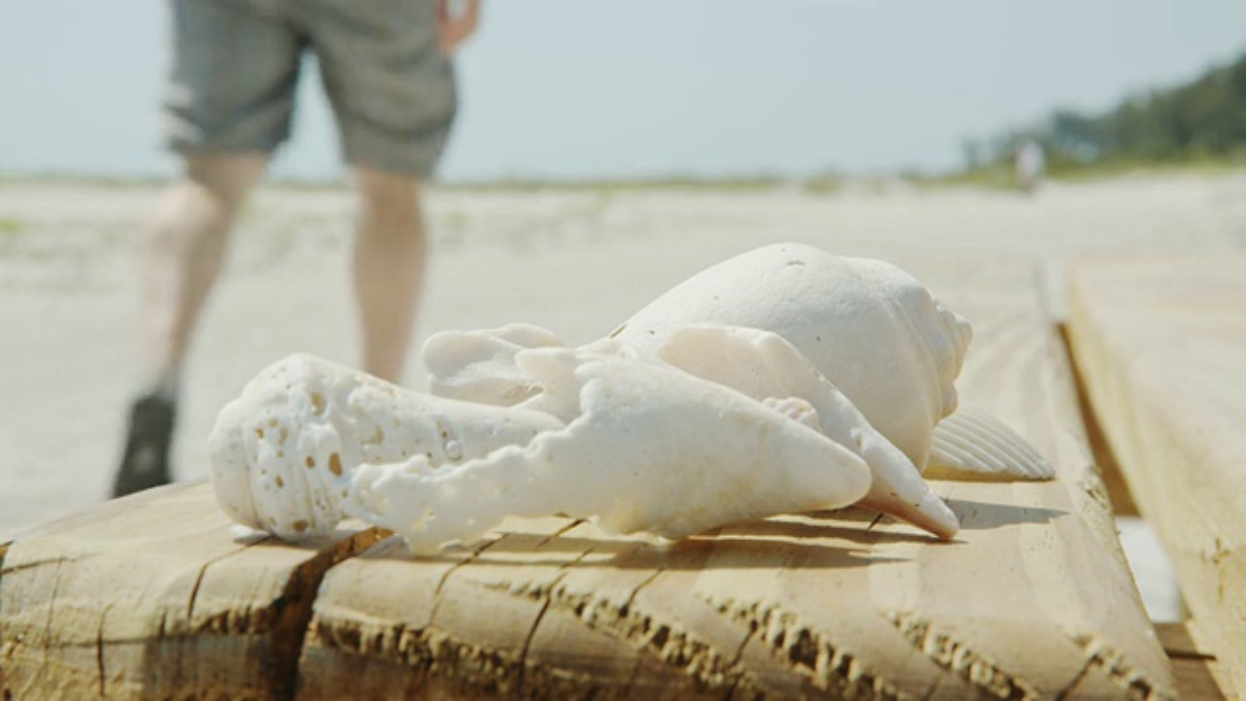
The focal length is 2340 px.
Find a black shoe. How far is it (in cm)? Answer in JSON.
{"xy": [146, 446], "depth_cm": 352.5}
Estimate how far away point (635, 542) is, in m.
2.131
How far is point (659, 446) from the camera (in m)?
2.091
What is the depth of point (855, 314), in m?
2.312
